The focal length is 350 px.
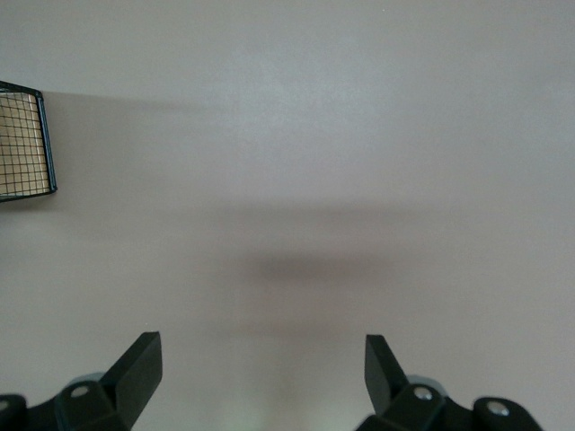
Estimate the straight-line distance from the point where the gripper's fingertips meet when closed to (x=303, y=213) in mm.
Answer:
393

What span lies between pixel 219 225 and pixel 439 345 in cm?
42.2

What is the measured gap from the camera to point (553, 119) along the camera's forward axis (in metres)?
0.509

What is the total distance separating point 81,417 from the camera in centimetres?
9.6

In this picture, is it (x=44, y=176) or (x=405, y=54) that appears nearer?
(x=405, y=54)

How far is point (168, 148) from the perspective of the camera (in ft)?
1.766

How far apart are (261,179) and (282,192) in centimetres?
3.8

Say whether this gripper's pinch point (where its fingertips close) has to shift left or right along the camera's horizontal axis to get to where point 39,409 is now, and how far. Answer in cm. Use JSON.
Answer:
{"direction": "left", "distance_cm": 6.4}

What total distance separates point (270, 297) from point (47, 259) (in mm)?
384

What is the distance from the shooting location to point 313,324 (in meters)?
0.589

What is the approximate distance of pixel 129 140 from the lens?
53.8 centimetres

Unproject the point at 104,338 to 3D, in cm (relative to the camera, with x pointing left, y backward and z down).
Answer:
(32.7, -60.8, 21.4)

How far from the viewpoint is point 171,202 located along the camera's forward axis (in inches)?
21.86

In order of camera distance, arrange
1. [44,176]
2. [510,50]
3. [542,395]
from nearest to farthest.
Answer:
1. [510,50]
2. [44,176]
3. [542,395]

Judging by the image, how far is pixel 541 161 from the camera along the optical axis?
521 mm

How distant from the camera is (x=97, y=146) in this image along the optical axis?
54.2 centimetres

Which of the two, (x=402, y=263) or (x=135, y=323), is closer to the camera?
(x=402, y=263)

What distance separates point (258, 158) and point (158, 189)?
0.167 m

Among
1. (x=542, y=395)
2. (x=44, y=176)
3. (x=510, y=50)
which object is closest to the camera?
(x=510, y=50)

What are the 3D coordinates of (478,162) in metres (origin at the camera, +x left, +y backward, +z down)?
(-0.287, -0.525, -0.083)

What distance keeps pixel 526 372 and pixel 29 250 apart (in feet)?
2.864

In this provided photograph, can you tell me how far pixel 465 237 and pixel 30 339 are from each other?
0.766m

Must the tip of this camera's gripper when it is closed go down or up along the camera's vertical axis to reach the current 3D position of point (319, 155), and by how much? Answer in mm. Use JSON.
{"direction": "up", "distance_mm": 153}

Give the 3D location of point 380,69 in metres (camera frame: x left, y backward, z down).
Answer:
(-0.132, -0.504, -0.215)

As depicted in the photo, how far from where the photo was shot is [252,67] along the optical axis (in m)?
0.510

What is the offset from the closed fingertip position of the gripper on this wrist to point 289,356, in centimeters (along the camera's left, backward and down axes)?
(-1.1, -43.9, 18.4)

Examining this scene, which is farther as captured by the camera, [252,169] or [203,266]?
[203,266]
